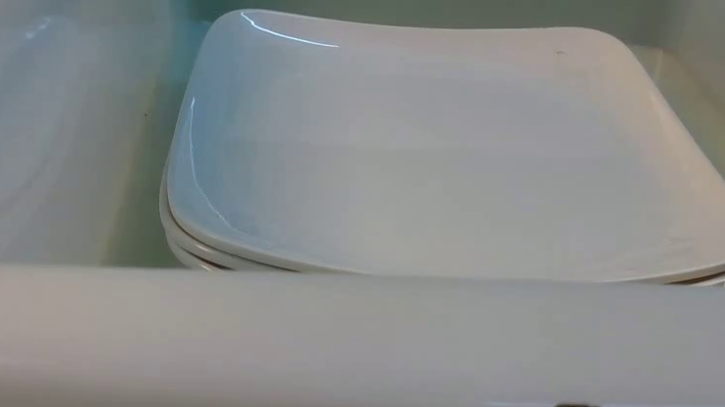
Q: For this image, determine the depth of point [640, 400].
A: Roughly 12.1 centimeters.
Q: Quick check: how far is point [467, 189] from point [169, 106]?
A: I get 17.4 centimeters.
Q: Point [631, 390] — depth?
A: Close to 12.2 centimeters.
Q: Give me the depth of point [300, 78].
A: Depth: 43.9 centimeters.
